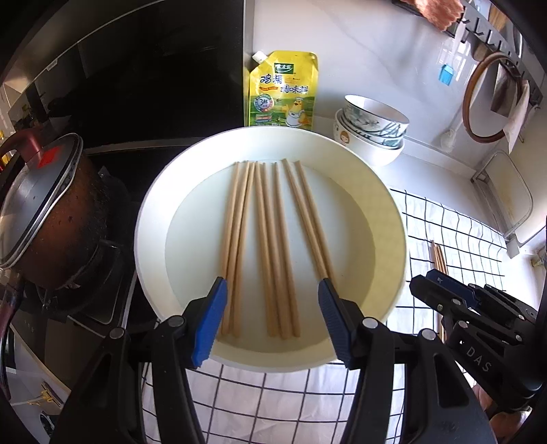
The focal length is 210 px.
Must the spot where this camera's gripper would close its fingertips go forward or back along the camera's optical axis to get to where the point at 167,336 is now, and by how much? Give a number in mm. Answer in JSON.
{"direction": "back", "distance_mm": 66}

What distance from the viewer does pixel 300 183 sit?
290mm

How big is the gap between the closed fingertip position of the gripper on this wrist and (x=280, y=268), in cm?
9.6

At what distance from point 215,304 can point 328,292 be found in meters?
0.06

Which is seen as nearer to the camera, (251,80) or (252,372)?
(252,372)

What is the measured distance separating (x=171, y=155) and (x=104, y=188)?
168 mm

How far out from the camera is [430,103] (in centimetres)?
29.6

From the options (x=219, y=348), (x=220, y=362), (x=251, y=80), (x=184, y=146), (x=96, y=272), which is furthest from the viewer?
(x=184, y=146)

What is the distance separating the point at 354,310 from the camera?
8.5cm

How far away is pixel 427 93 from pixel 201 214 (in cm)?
49.3

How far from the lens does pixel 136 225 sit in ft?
0.58

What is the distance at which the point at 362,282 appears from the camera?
22.4 cm

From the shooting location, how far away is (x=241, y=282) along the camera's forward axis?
0.703 feet

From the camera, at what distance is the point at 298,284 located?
0.22m

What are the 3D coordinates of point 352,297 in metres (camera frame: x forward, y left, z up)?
(0.214, -0.089, -0.077)

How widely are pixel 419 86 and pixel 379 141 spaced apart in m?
0.20

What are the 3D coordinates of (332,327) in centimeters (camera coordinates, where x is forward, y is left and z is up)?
(8.9, -2.8, -4.7)

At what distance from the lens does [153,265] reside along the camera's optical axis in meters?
0.19

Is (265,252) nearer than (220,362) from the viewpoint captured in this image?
No

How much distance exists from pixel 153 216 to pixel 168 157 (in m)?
0.19

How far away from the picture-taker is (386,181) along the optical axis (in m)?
0.36

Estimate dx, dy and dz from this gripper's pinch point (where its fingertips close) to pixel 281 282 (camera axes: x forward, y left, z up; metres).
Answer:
(0.086, -0.009, -0.022)

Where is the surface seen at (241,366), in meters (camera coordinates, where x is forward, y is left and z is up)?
(0.126, 0.023, -0.099)

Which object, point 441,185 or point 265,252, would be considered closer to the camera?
point 265,252

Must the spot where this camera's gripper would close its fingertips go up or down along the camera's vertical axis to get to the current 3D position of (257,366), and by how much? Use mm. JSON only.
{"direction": "down", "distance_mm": 64}

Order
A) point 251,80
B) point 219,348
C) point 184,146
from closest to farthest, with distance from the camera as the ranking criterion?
point 219,348 < point 251,80 < point 184,146

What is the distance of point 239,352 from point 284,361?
4.3 cm
